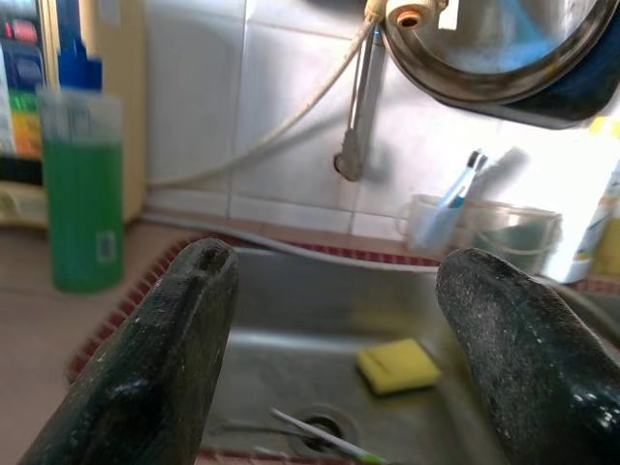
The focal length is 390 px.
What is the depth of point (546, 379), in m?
0.06
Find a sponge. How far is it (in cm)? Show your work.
Location: (397, 365)
Edges: (392, 341), (403, 392)
Span in the image = √((403 − 392)² + (392 − 341)²) = 52 px
Actual span ≈ 7.2 cm
Depth = focal length × actual span / span in the image = 390 × 7.2 / 52 = 54.0 cm
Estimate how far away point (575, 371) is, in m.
0.06
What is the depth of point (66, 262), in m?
0.33
